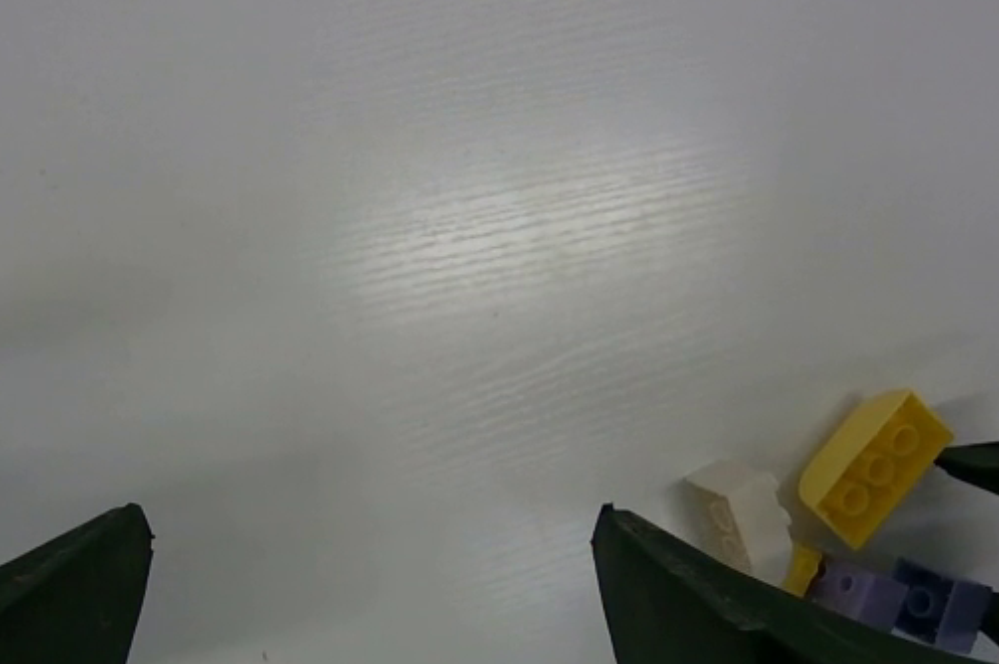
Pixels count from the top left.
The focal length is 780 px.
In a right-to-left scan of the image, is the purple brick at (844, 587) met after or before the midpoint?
Before
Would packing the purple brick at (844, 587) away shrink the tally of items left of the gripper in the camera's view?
No
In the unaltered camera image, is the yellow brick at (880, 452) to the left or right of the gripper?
Right
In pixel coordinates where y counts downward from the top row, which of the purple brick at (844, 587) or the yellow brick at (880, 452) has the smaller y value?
The yellow brick
